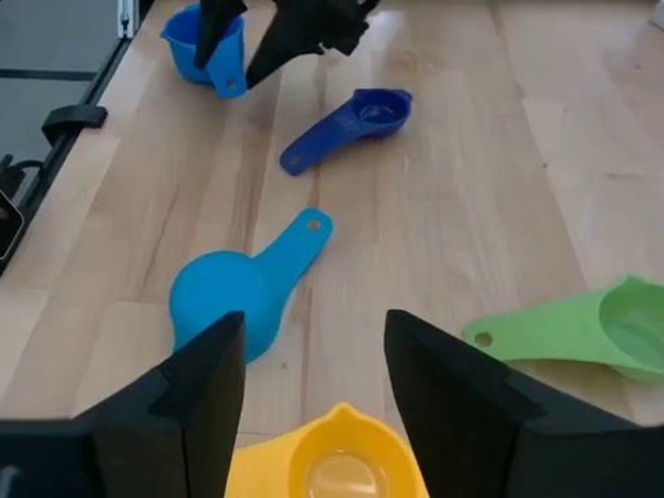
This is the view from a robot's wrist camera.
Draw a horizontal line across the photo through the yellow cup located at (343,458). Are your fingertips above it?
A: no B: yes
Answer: B
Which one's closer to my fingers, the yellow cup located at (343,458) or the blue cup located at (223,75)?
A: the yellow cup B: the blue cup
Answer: A
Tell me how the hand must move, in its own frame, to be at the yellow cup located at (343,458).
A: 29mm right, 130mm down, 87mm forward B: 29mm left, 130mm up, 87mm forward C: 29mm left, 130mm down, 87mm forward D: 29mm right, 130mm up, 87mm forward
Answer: A
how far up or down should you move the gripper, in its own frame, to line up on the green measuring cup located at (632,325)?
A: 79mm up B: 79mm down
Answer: B
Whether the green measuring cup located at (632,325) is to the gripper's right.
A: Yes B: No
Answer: A
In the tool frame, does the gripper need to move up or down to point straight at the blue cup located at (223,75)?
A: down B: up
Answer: B
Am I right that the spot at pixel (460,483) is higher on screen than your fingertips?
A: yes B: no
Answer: B
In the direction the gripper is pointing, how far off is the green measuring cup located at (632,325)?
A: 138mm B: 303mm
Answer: A
